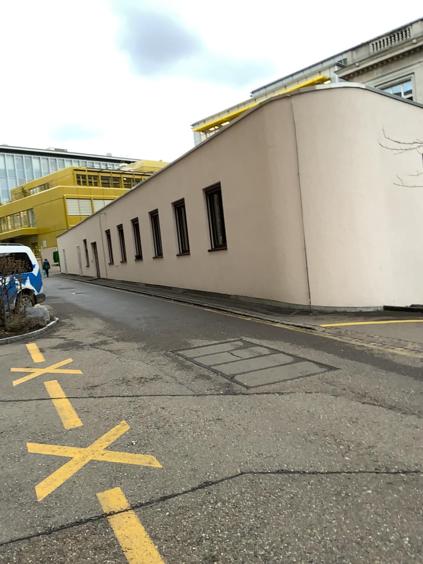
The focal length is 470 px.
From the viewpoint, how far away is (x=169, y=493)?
275 centimetres

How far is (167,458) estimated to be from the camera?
322 cm

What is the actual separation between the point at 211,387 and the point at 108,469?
185 centimetres

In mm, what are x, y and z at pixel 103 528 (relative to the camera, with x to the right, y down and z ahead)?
(-567, 1341, 2480)

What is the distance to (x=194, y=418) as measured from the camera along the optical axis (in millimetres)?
3928

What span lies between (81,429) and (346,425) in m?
2.10

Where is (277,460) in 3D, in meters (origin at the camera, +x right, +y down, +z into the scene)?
(0.44, 1.22, 3.09)

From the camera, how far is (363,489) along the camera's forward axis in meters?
2.69

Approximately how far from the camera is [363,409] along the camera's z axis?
3.88 meters

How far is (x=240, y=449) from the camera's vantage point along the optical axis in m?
3.30

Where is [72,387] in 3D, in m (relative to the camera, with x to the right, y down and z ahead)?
(-1.46, 1.18, 4.95)

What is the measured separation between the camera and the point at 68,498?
2.76 metres

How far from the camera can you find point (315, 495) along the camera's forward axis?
2.64 meters

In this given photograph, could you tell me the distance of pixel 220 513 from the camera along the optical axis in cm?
252
